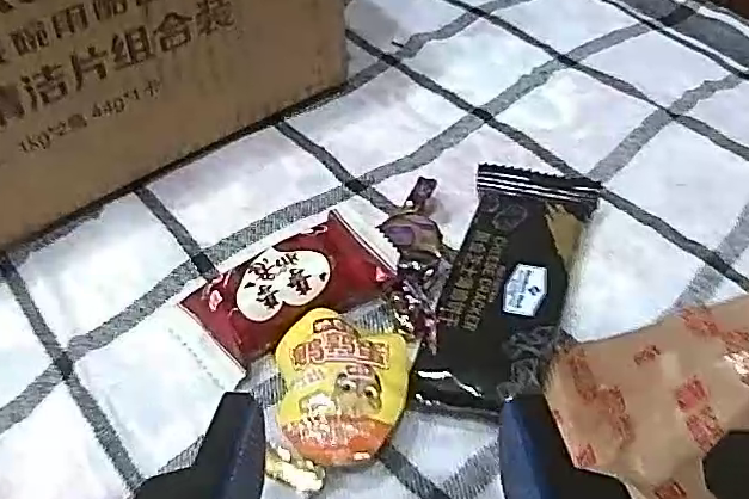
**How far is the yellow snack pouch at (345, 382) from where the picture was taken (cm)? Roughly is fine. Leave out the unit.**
18

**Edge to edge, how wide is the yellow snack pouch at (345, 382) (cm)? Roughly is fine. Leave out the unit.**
3

